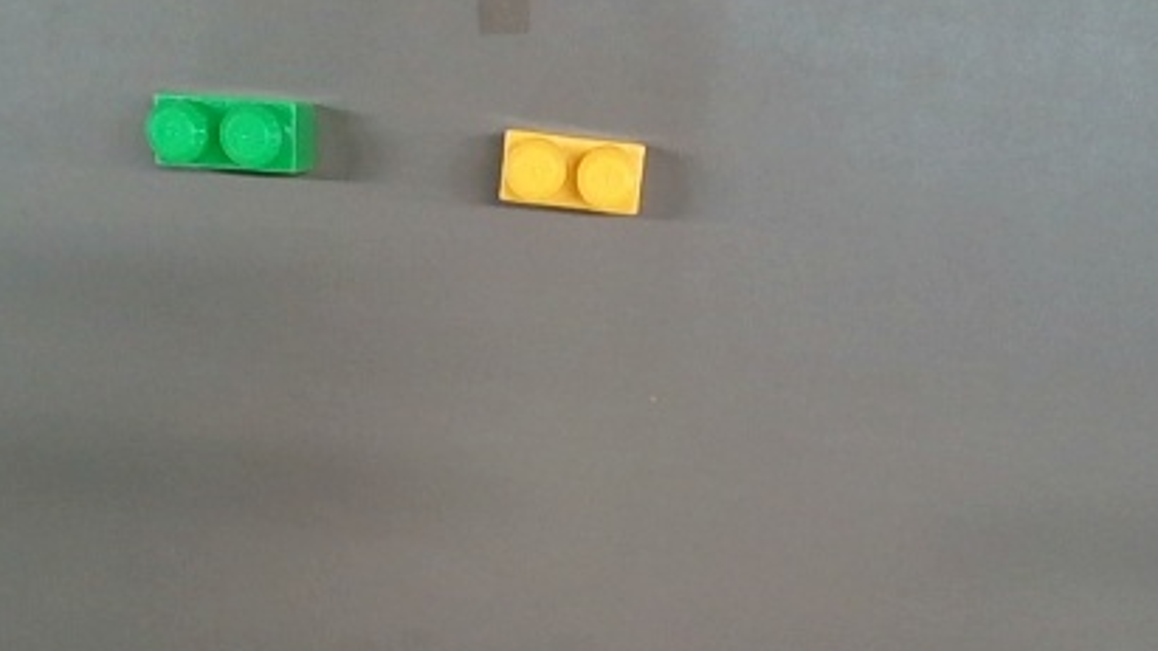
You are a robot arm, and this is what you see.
Would a block dropped immediately to the image-left of the yellow block at 548,170 crowd the space between the yellow block at 548,170 and the green two-stud brick at 193,128?
=> yes
Hit the green two-stud brick at 193,128 from its right side, as seen in the image: would it move toward the picture's middle?
=> no
